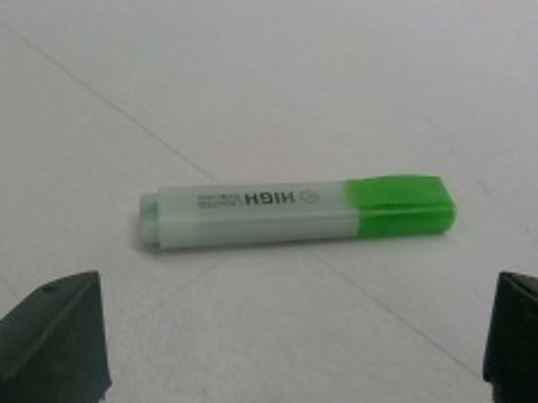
The highlighter located at (298,211) is approximately 2.3 cm in width.
The object referred to as the highlighter located at (298,211) is roughly 12.1 cm long.
The camera's distance to the highlighter located at (298,211) comes out to 18.8 cm.
